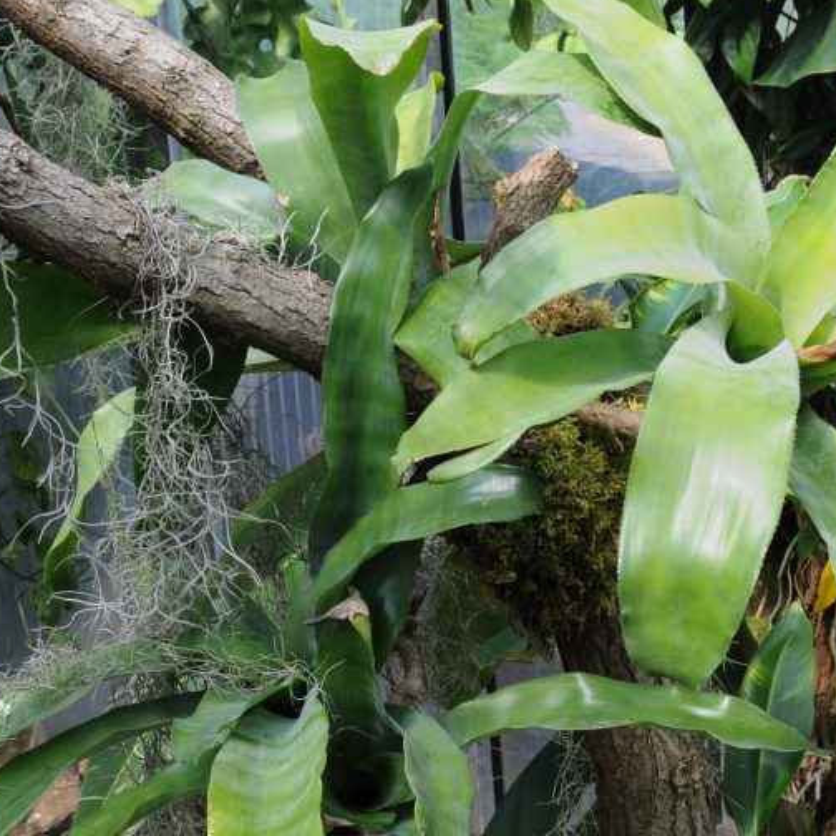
Question: From where the camera is, is the spot at pixel [644, 556] the more distant one compared to the broad green leaf at [616, 709]? Return a boolean.
Answer: false

Question: How far off is the spot at pixel [415, 306] from whoever took this picture (meters)?
Answer: 1.29 m

Question: What depth does the camera see the spot at pixel [201, 267] at (meters)?
Answer: 1.27 m

Question: i need the depth for the spot at pixel [266, 324]
(in meters)
Answer: 1.32 m

